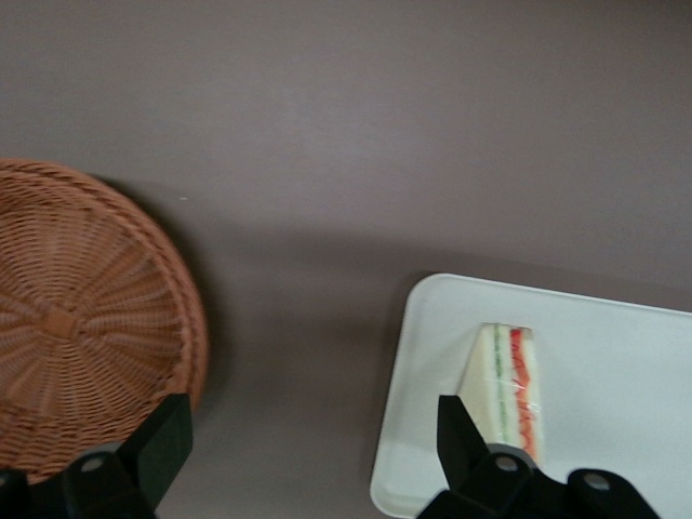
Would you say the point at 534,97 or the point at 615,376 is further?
the point at 615,376

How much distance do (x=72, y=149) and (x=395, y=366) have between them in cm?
35.7

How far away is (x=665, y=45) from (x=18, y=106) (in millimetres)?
565

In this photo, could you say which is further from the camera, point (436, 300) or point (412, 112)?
point (436, 300)

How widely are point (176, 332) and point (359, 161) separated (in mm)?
231

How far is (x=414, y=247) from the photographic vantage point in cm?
39.4

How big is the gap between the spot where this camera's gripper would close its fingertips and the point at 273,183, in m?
0.258

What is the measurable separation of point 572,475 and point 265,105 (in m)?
0.354

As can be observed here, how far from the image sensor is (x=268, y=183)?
0.381 metres

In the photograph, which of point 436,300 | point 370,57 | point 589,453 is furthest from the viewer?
point 589,453

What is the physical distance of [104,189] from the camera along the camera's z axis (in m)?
0.324

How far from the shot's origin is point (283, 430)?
1.407 ft

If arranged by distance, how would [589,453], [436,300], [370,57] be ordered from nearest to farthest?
1. [370,57]
2. [436,300]
3. [589,453]

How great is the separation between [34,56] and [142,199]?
0.146 meters

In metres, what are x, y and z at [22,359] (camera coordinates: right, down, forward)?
(-0.314, 0.091, 0.401)

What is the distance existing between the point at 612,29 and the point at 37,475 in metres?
0.646

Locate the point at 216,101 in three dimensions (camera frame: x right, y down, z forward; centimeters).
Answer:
(-11.6, -14.4, 36.7)

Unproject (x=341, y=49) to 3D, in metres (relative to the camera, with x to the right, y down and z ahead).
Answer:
(-0.007, -0.186, 0.360)

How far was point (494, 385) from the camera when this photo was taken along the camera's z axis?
0.368 metres

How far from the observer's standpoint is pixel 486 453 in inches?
4.40

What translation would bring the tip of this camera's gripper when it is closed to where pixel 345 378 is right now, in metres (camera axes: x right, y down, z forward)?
(0.009, 0.061, 0.255)

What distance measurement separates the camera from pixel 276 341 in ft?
1.345

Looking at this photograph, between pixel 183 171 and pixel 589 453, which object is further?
pixel 589 453

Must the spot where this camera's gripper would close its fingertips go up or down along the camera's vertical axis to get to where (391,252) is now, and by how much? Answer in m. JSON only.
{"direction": "up", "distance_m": 0.064}

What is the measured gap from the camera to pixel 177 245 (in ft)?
1.280

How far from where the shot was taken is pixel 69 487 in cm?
9.5

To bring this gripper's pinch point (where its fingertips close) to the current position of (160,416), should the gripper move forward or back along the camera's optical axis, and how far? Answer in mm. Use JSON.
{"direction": "back", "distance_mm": 36}
